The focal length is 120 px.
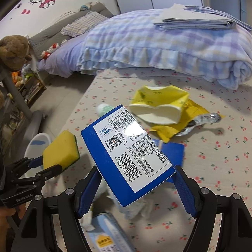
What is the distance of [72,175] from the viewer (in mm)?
238

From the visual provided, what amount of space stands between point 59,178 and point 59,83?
4.719ft

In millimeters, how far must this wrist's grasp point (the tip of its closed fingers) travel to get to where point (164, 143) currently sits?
94

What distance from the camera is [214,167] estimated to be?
0.538 feet

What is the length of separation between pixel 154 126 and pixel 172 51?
0.192m

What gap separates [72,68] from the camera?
0.767 m

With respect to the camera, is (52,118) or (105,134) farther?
(52,118)

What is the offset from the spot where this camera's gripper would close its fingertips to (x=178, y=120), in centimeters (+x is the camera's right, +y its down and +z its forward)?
(7.3, -5.8, 6.0)

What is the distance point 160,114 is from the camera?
0.235 meters

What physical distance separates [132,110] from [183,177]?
199 millimetres

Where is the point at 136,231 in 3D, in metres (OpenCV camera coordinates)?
(0.012, 0.181, 0.146)

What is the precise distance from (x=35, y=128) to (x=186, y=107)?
1062 mm

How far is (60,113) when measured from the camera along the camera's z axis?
2.990 ft

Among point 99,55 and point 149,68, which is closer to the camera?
point 149,68

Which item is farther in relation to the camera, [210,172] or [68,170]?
[68,170]

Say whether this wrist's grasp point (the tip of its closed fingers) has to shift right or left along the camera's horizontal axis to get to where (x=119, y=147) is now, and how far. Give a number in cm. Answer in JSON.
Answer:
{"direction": "left", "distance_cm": 2.0}

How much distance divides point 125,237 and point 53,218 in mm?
193

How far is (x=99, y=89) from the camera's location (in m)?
0.368

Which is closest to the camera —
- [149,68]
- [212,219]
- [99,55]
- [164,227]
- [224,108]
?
[212,219]

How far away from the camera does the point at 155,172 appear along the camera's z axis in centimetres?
9.1

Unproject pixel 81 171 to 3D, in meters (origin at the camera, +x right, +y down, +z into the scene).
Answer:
(-0.101, 0.097, 0.238)

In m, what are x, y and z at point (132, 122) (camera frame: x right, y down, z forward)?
(0.007, -0.003, 0.117)

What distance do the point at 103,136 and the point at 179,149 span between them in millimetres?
136

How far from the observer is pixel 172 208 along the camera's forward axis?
0.153 m

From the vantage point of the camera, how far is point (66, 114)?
0.870 meters

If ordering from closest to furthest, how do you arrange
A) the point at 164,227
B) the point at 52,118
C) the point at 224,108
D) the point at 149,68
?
the point at 164,227 → the point at 224,108 → the point at 149,68 → the point at 52,118

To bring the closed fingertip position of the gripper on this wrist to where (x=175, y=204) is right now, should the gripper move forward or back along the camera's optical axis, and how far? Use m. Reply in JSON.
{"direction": "forward", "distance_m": 0.031}
